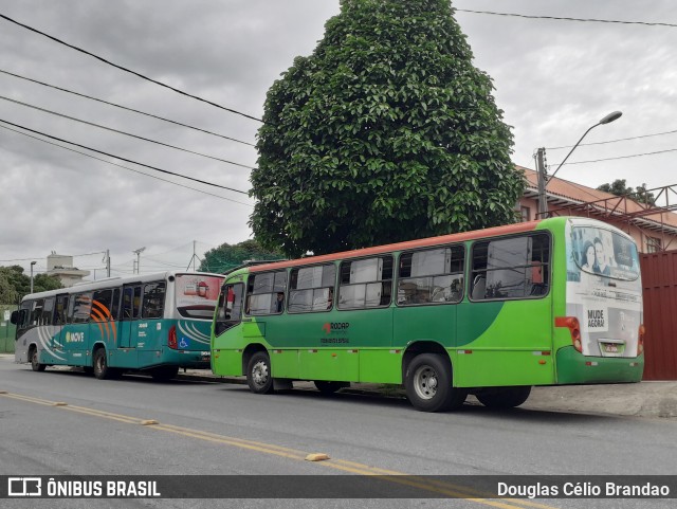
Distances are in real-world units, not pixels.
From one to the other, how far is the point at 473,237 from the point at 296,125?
6.43 metres

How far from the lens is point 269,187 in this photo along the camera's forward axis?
1700 cm

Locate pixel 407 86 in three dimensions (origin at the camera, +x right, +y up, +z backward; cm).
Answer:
(149, 363, -1542)

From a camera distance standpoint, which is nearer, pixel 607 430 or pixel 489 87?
pixel 607 430

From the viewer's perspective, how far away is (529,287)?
10.5 m

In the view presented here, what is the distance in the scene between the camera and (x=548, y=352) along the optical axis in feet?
33.0

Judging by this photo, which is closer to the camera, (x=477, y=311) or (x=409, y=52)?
(x=477, y=311)

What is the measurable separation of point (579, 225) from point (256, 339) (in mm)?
7813

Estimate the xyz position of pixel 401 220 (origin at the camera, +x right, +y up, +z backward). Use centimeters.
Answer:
(137, 74, -1559)

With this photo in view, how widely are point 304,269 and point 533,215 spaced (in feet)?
78.6

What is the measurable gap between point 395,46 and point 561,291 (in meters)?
8.06

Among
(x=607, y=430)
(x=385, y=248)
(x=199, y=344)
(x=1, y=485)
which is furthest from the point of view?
(x=199, y=344)

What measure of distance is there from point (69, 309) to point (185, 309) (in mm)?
6514

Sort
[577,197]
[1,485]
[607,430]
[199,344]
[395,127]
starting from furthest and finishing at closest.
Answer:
[577,197] → [199,344] → [395,127] → [607,430] → [1,485]

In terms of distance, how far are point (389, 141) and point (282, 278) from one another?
3704mm

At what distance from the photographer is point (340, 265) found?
13.9m

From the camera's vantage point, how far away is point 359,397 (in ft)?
49.1

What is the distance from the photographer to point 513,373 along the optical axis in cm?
1051

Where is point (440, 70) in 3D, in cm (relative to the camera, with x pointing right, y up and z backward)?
(227, 409, -1588)

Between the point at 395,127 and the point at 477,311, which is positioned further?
the point at 395,127

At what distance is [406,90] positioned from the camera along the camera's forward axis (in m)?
15.6

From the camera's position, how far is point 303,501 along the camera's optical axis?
552 cm

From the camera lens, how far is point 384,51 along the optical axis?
51.8ft
